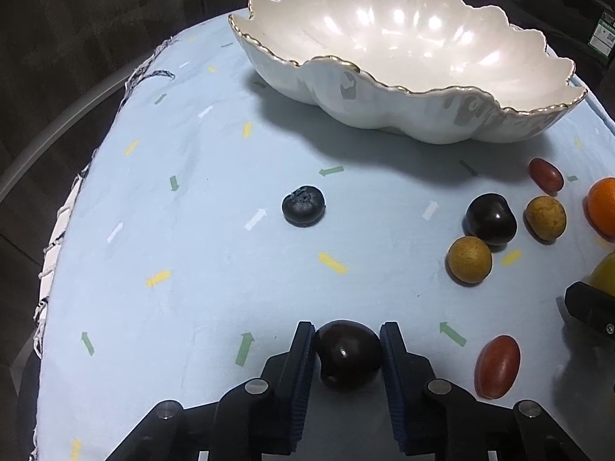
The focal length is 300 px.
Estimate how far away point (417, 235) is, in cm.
15.7
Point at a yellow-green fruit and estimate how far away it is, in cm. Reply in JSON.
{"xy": [469, 258], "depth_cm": 13.2}
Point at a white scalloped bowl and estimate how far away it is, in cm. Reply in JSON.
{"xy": [430, 67], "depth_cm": 23.4}
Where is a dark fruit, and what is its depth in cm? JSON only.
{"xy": [349, 350], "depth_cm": 10.6}
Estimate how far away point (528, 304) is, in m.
0.139
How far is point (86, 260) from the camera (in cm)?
13.7
